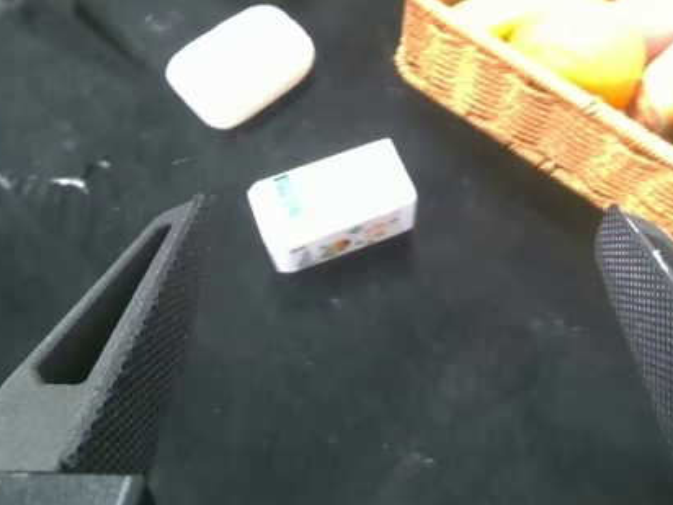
How far back is the spot at (160, 58) relative to the spot at (18, 317), as seen by the camera? Report lengths in centimeters.
roughly 6.9 cm
What's the as-the-crow-flies distance from the spot at (572, 120) to the spot at (334, 476)? Report lengths in centimeters.
roughly 22.2 cm
depth of the spot at (303, 280)
Report lengths in centimeters.
roughly 30.0 cm
